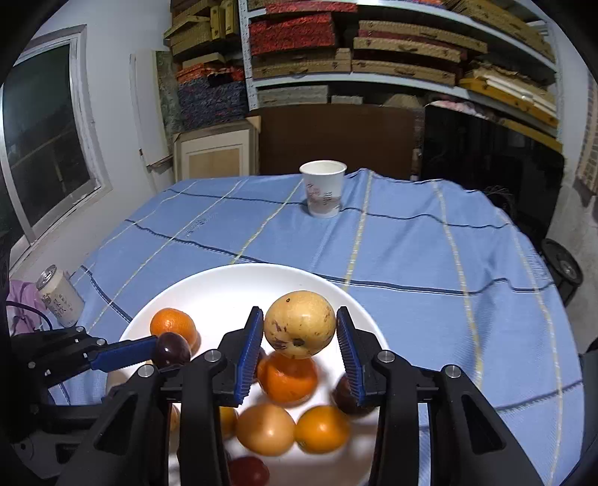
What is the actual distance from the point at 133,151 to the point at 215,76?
28.70 inches

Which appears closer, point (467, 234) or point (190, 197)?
point (467, 234)

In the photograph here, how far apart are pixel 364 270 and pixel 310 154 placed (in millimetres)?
1023

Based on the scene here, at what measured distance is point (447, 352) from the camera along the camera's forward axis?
18.0 centimetres

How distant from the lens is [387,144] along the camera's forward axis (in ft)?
3.31

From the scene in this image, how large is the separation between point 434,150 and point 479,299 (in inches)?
37.74

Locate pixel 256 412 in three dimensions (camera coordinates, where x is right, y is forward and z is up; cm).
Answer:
(-3.0, 13.1, -10.9)

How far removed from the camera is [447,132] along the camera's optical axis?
799 millimetres

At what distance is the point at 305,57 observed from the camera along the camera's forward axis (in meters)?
0.84

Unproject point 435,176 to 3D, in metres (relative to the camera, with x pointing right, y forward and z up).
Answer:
(0.670, 0.955, 0.387)

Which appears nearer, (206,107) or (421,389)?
(421,389)

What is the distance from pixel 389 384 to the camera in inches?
2.48

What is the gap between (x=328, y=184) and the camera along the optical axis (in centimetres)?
34.2

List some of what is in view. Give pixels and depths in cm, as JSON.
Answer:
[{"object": "blue cloth", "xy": [430, 254], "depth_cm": 29.1}, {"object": "yellow fruit", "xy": [299, 323], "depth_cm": 11.1}]

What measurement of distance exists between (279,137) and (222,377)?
1267 mm

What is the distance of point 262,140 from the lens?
3.818 ft

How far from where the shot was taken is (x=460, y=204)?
38.6 centimetres

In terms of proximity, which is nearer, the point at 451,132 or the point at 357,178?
the point at 357,178
